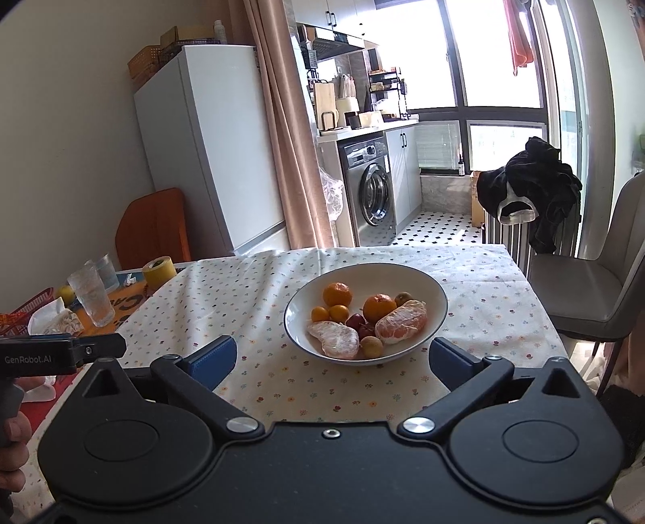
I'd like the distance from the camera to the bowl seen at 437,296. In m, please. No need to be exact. 0.37m
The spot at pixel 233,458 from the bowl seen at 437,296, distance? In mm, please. 361mm
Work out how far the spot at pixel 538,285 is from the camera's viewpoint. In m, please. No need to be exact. 0.89m
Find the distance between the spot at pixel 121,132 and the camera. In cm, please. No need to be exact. 110cm
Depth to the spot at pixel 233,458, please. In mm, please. 46mm
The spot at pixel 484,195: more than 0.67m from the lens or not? yes
